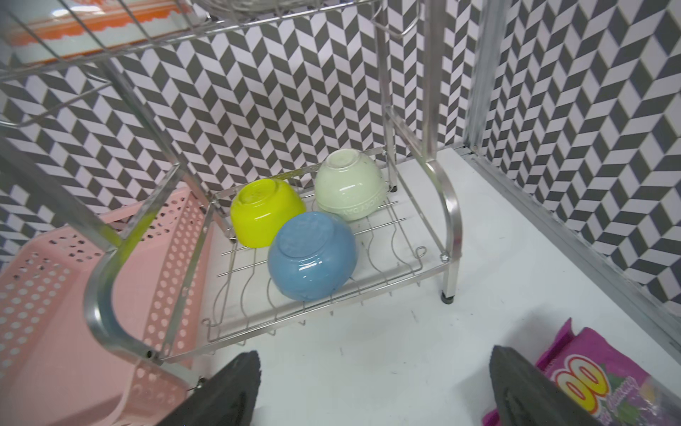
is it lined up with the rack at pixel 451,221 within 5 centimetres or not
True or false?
False
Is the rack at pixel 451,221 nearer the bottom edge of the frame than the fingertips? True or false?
False
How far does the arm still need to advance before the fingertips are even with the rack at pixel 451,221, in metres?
0.133
